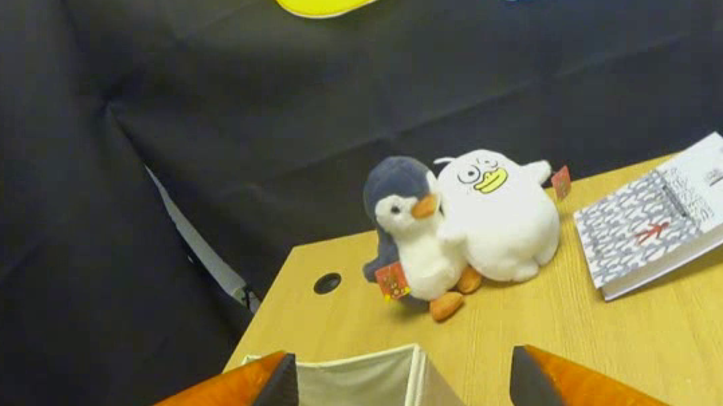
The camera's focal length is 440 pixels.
Input: Compared with the box at (381, 386), which side is the white plush at (501, 212) on in the image, left or right?
Output: Right.
Input: Along the camera's depth axis, is the box at (381, 386) farther or closer than the white plush at (501, 212)?
Output: Closer.
Input: Is the white plush at (501, 212) more than 300 mm wide? (yes/no)
Output: No.
Input: In the picture, does the path from the white plush at (501, 212) to the box at (381, 386) go down or up?
Output: Down.
